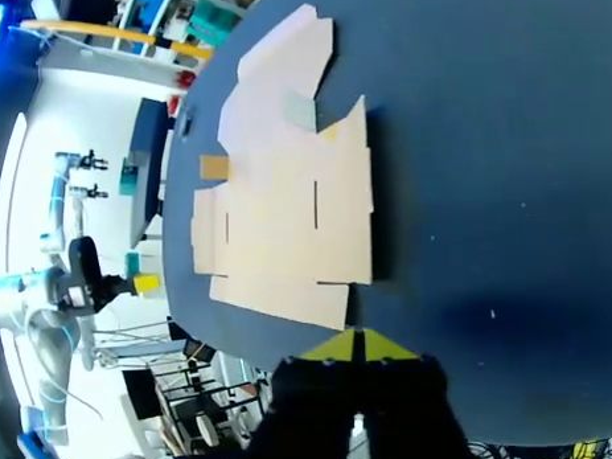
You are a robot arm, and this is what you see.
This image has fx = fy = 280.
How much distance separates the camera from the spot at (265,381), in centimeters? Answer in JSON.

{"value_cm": 174.6}

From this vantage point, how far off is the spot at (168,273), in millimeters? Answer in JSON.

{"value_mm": 716}

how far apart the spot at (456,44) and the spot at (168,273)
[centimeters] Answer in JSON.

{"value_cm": 80.1}

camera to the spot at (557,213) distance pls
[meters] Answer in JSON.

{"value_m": 0.105}

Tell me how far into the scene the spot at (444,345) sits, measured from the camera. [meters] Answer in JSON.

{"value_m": 0.153}

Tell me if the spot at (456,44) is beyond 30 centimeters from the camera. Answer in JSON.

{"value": false}

